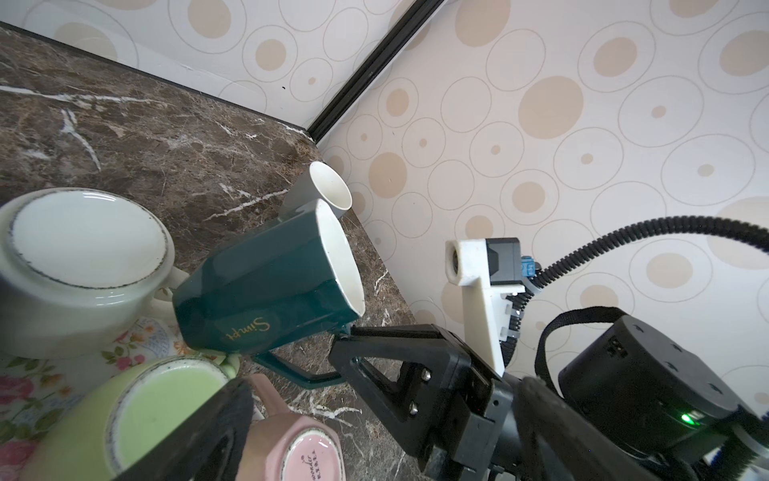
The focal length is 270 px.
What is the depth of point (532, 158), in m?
0.53
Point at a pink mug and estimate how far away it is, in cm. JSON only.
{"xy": [292, 449], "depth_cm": 16.2}
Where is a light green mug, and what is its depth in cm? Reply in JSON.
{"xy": [124, 418], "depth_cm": 12.2}
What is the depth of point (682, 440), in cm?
14.9
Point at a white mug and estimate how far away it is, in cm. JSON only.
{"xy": [86, 249], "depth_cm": 15.9}
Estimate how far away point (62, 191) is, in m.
0.17
